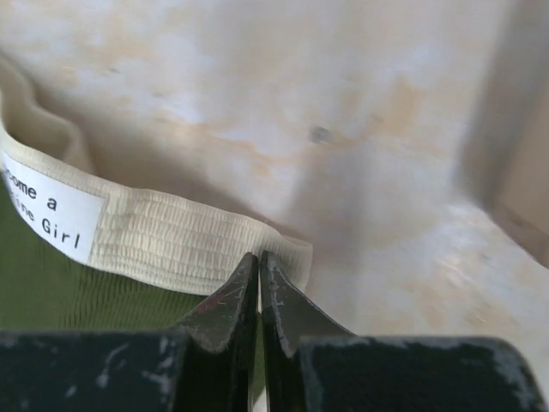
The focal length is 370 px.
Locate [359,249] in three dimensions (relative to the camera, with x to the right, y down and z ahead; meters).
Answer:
(0.033, 0.017, 0.143)

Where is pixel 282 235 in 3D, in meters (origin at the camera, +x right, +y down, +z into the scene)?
(0.003, 0.012, 0.148)

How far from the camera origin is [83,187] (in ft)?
0.453

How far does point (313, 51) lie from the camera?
13.1cm

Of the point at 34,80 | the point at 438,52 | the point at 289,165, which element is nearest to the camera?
the point at 438,52

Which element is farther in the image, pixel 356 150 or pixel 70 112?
pixel 70 112

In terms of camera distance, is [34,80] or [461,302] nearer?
[461,302]

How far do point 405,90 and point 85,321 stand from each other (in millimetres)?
166

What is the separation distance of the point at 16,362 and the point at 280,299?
0.069 m

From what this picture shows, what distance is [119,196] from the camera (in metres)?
0.138

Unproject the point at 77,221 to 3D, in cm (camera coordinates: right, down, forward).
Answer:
(-7.6, 0.6, 14.1)

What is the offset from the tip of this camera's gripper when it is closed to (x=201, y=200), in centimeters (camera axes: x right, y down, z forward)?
(-2.5, -2.4, 0.7)

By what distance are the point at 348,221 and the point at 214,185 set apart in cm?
5.6

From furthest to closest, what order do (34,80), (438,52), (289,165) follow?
1. (34,80)
2. (289,165)
3. (438,52)

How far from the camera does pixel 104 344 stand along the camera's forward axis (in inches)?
1.27

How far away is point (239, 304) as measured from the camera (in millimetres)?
91

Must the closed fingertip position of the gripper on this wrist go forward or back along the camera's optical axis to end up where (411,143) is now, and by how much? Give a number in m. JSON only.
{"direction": "back", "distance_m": 0.019}

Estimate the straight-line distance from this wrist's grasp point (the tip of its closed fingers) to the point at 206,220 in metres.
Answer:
0.027

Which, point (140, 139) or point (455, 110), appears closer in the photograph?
point (455, 110)

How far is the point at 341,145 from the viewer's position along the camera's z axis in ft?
0.446

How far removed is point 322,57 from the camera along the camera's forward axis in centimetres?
13.1

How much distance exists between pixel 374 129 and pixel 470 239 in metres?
0.052

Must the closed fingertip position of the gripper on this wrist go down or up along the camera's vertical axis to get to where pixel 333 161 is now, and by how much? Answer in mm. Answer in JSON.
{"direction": "up", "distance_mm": 38}

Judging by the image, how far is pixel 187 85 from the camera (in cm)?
14.6

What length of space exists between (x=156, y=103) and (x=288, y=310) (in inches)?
4.15

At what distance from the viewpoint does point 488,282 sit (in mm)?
133

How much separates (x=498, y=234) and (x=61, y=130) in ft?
0.585
